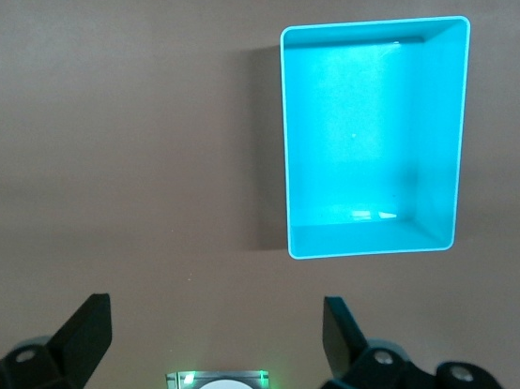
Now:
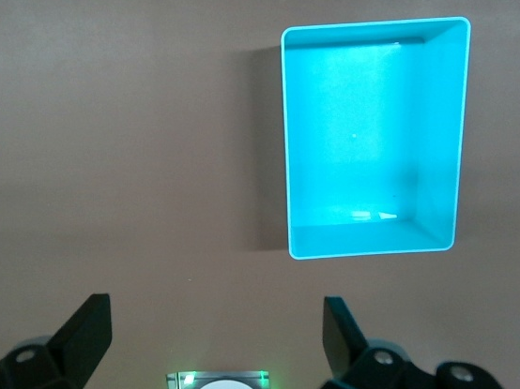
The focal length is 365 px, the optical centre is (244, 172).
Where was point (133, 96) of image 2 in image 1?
[132, 95]
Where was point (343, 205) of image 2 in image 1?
[342, 205]
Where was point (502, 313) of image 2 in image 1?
[502, 313]
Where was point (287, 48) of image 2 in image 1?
[286, 47]
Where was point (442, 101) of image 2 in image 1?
[442, 101]
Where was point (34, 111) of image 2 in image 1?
[33, 110]
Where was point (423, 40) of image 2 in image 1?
[423, 40]
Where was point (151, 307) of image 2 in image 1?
[151, 307]
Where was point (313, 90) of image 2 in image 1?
[312, 89]
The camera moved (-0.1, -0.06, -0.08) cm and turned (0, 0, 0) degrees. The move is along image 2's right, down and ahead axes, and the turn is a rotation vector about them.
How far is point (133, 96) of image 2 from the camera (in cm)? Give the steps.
Match in image 1: (132, 95)
Lens distortion: small
Without the rotation = (132, 95) rotated by (0, 0, 0) degrees = (132, 95)
Disparity in x = 132 − 133 = -1 px, too small to triangulate
Depth by eye ≈ 57.5 cm
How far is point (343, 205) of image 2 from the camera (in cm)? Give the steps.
Match in image 1: (342, 205)
Lens distortion: small
Without the rotation = (342, 205) rotated by (0, 0, 0) degrees = (342, 205)
Disparity in x = 342 − 343 = -1 px, too small to triangulate
Depth by eye ≈ 61.9 cm
